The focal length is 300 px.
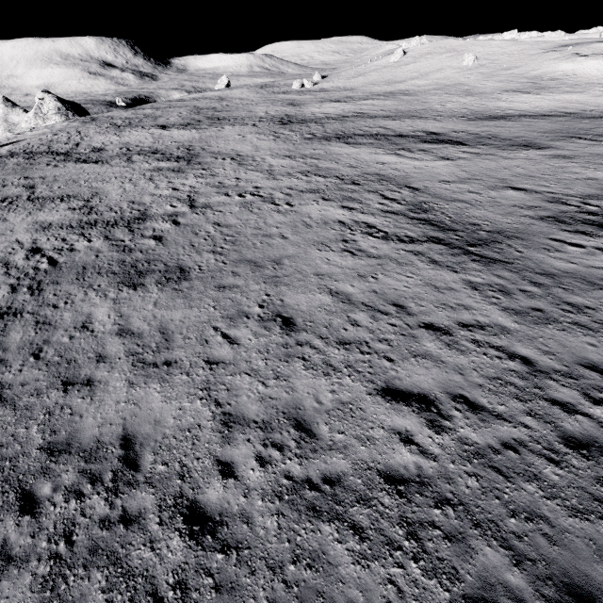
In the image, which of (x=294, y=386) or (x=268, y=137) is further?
(x=268, y=137)

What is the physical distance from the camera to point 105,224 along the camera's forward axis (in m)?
18.1

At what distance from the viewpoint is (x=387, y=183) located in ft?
71.5

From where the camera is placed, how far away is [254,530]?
18.8 feet

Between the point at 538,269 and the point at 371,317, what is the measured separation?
7.75 meters

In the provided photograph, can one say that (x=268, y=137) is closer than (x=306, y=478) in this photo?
No

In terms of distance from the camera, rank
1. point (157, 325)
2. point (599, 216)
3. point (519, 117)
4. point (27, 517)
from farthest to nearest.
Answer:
point (519, 117) → point (599, 216) → point (157, 325) → point (27, 517)

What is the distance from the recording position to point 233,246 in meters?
15.2

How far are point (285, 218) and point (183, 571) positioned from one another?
1575 cm

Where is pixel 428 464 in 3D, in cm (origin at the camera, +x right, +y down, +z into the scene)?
(275, 352, 654)

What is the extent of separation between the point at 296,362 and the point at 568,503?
6520 mm

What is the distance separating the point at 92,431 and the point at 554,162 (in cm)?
3335

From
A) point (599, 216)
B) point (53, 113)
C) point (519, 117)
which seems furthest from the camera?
point (53, 113)

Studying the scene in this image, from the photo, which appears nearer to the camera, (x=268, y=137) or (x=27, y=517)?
(x=27, y=517)

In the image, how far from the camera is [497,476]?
6.23 m

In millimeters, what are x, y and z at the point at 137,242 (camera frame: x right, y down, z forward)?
(-8751, -3134, 16047)

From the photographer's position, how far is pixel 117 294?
40.6ft

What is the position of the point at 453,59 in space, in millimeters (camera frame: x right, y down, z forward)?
(38041, -60418, 75375)

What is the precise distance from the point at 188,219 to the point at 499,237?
1695 cm

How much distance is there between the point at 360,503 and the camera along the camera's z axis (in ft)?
19.6

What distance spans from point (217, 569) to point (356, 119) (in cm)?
5274

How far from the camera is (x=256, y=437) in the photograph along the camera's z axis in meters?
7.24

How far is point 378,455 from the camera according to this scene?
674 cm
